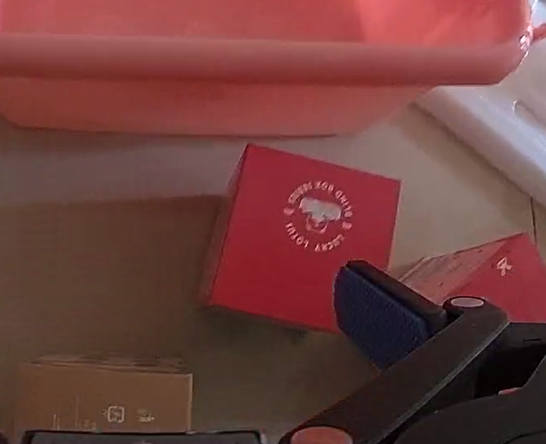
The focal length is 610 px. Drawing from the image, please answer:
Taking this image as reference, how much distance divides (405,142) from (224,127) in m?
0.125

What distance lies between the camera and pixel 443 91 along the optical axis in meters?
0.384

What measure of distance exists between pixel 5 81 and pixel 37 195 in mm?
105

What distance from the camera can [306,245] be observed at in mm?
253

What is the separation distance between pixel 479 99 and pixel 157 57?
0.258m

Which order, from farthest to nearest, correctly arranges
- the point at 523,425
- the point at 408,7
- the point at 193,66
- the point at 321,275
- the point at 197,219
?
the point at 197,219 → the point at 408,7 → the point at 321,275 → the point at 193,66 → the point at 523,425

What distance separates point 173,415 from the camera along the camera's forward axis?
0.744ft

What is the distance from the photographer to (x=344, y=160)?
1.258 feet

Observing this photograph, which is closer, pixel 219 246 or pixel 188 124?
pixel 219 246

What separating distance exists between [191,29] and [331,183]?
17.5 centimetres

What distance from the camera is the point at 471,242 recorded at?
39.1 centimetres

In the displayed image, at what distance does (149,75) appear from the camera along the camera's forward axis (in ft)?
0.687

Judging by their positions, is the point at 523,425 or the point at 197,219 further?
the point at 197,219

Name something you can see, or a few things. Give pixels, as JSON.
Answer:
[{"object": "pink bin", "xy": [193, 84]}]

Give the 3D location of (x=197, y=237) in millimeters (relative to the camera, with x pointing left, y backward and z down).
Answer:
(44, -359, 9)

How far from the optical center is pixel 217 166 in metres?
0.368

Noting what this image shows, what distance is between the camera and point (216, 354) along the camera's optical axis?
0.351 meters

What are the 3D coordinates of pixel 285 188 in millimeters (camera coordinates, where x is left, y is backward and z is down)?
(-5, -255, -14)
